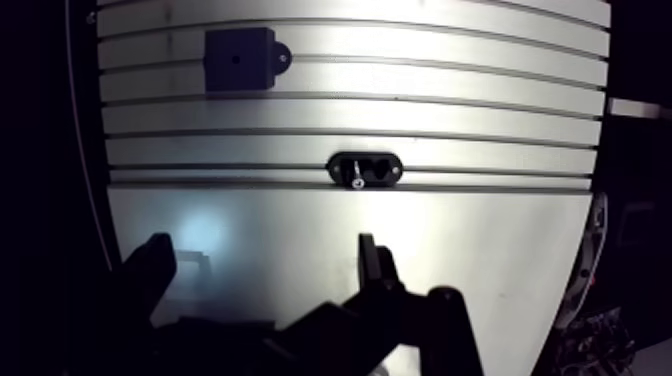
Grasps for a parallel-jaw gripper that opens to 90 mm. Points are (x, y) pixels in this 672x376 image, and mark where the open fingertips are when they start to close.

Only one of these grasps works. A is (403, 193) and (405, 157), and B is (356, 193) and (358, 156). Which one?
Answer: B

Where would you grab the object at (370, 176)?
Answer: [[369, 191], [371, 160]]

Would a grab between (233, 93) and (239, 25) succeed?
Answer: Yes

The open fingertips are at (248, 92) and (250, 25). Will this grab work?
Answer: Yes

